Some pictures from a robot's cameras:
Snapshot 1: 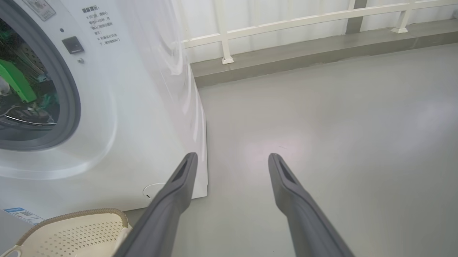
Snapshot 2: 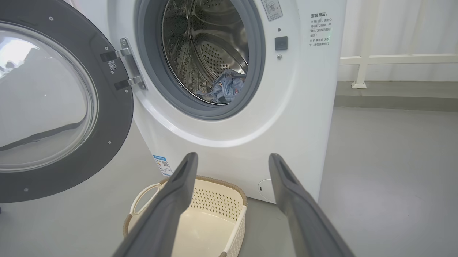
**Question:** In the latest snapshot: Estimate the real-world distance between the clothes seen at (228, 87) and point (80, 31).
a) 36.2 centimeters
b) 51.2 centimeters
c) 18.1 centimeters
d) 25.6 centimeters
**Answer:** a)

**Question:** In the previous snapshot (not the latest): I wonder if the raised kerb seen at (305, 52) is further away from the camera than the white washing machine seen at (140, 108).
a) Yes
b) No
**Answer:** a)

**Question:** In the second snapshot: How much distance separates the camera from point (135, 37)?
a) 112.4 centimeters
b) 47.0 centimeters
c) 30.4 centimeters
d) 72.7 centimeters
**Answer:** b)

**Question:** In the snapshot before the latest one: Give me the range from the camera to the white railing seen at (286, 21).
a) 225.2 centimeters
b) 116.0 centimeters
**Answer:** b)

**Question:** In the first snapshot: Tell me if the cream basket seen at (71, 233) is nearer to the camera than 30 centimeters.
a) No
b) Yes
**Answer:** a)

